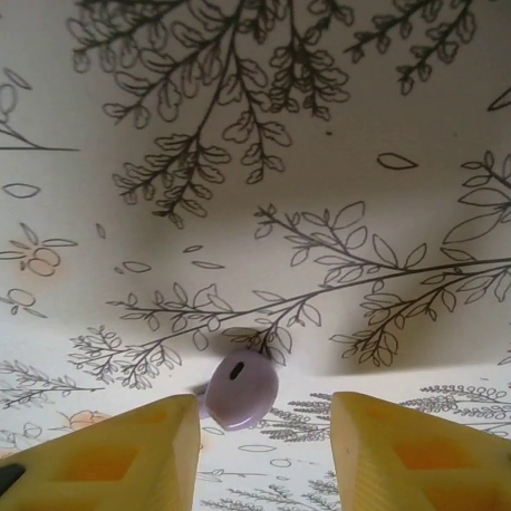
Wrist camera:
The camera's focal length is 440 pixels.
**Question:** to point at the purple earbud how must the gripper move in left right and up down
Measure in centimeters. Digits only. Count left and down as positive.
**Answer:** 0.5, -0.8

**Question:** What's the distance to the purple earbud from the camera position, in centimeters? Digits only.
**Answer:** 8.8

